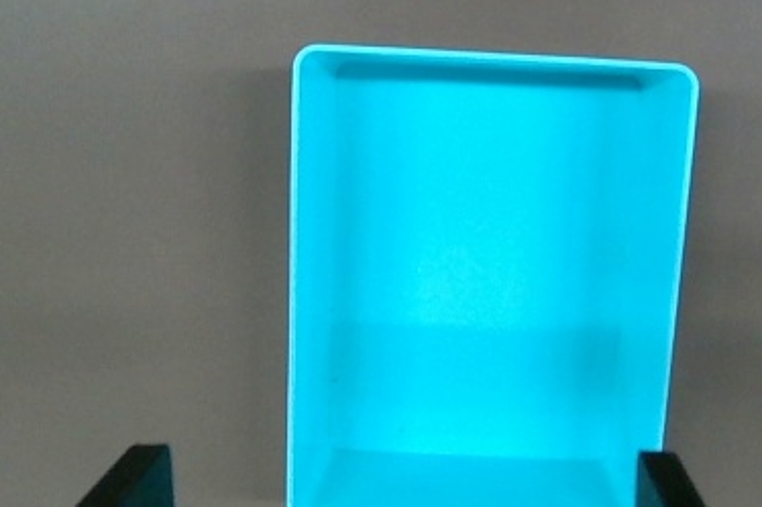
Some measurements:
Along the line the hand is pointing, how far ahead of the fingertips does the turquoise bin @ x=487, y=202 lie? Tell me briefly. 37.7 centimeters.
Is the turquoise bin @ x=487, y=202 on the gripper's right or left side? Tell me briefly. right
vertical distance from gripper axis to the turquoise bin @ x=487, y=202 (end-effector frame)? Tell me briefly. Approximately 0.1 centimeters up.
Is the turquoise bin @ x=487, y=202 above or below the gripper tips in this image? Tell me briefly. In the image, the turquoise bin @ x=487, y=202 is above the gripper tips.
